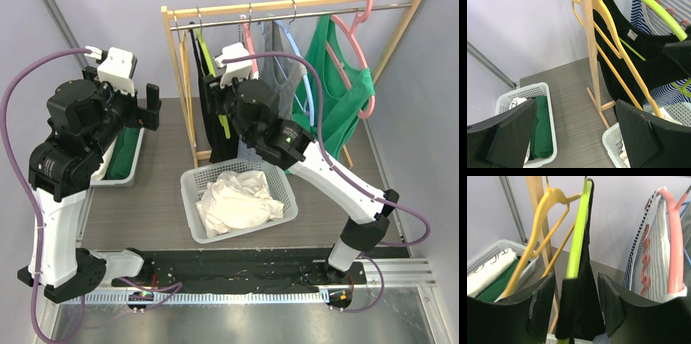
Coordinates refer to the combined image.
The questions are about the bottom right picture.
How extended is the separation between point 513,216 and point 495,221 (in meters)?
0.12

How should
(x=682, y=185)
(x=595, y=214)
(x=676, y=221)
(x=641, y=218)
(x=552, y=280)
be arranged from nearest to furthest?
(x=552, y=280), (x=676, y=221), (x=682, y=185), (x=641, y=218), (x=595, y=214)

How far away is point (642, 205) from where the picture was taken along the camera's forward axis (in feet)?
1.59

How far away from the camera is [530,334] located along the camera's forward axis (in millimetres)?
75

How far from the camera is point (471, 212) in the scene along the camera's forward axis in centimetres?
56.1

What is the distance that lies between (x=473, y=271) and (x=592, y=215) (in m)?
0.56

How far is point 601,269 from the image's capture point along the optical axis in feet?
2.47

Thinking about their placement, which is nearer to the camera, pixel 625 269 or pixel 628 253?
pixel 628 253

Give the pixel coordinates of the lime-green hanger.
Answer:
(577,239)

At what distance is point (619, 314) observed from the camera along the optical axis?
0.07 m

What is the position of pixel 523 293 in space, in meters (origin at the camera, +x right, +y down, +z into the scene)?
(-0.036, 0.022, 0.087)

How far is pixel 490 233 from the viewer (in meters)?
0.68

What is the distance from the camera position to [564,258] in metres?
0.79

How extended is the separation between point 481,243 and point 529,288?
2.328 ft

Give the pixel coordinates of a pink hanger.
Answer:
(675,246)

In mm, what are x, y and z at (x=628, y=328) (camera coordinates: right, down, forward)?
(23, 32, 63)

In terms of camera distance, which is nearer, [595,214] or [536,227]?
[536,227]

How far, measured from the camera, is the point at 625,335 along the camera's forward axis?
68mm

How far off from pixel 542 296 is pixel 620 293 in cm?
5.2
